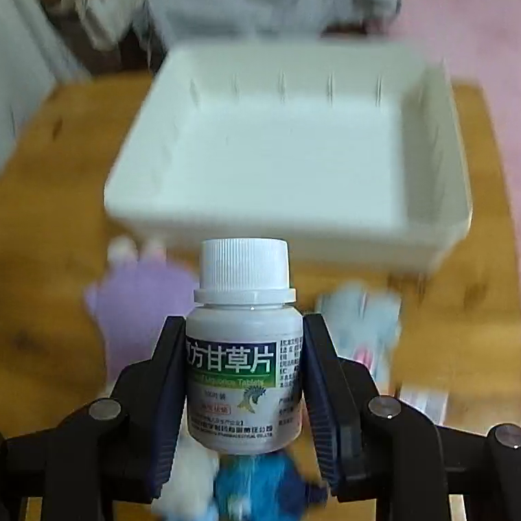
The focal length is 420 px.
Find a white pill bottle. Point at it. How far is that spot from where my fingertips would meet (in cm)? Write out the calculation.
Where the fingertips would meet: pixel (247, 327), depth ~ 12.9 cm
White pill bottle: pixel (244, 327), depth ~ 9.6 cm
Ahead = object depth - fingertip depth = 9.6 - 12.9 = -3.3 cm
Right of the fingertips ~ -0.1 cm
Down from the fingertips ~ -1.0 cm
Straight-line distance = sqrt(ahead**2 + right**2 + down**2) = sqrt((-3.3)**2 + (-0.1)**2 + (-1.0)**2) = 3.4 cm
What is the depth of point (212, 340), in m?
0.097
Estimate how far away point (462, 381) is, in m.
0.292
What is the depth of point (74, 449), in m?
0.062
